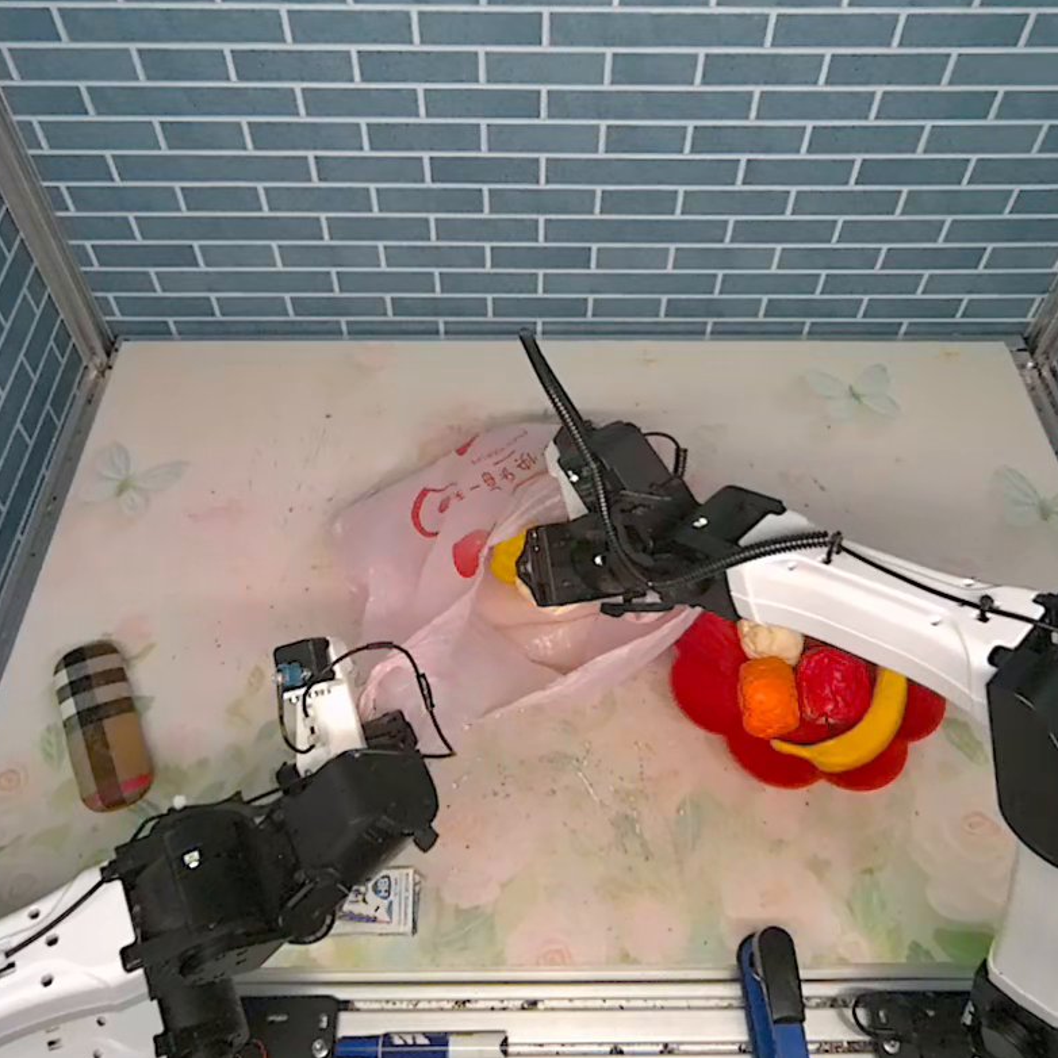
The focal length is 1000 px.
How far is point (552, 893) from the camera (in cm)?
82.9
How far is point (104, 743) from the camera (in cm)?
87.6
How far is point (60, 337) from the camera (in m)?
1.196
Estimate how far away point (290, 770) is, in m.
0.693
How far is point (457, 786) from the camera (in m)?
0.886
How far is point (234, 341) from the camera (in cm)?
127.4
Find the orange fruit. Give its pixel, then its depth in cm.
(766, 682), 88.9 cm
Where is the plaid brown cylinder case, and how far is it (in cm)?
(110, 744), 87.5 cm
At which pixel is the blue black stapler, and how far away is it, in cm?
(766, 946), 75.7 cm
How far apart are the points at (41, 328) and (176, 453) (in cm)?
22.2
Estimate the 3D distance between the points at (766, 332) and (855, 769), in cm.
59.5
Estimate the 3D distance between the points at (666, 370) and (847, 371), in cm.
22.0
